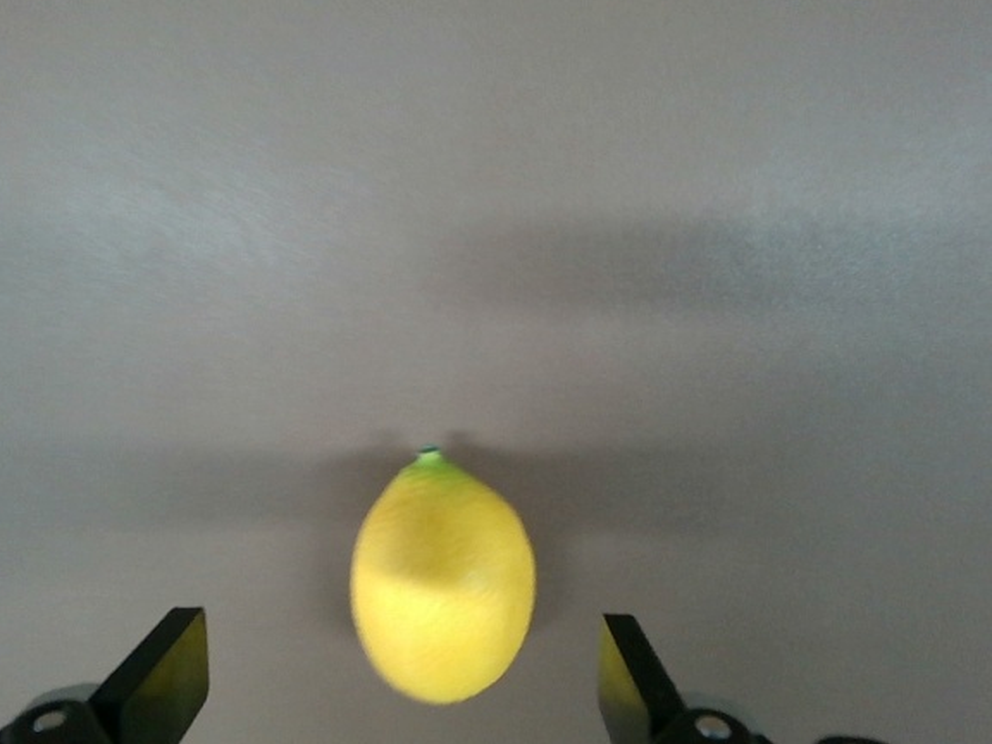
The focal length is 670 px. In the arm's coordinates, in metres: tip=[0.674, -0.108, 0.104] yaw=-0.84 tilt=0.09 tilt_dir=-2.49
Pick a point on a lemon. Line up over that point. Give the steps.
Lemon: pixel (443, 582)
Spot straight below the gripper: (415, 554)
Error right in the picture ~ 0.009 m
Error up in the picture ~ -0.008 m
Picture right, in the arm's axes = (cos(yaw), sin(yaw)) = (cos(-0.84), sin(-0.84)) = (0.667, -0.745)
Picture up, in the arm's axes = (-sin(yaw), cos(yaw)) = (0.745, 0.667)
Move = error right * picture right + error up * picture up = 0.009 * (0.667, -0.745) + (-0.008) * (0.745, 0.667) = (0.000, -0.012) m
New position = tip + move = (0.674, -0.108) + (0.000, -0.012) = (0.674, -0.120) m
Length of the move = sqrt(0.000**2 + (-0.012)**2) = 0.012 m
Lined up to begin with (within 0.02 m)? 0.012 < 0.02, so yes
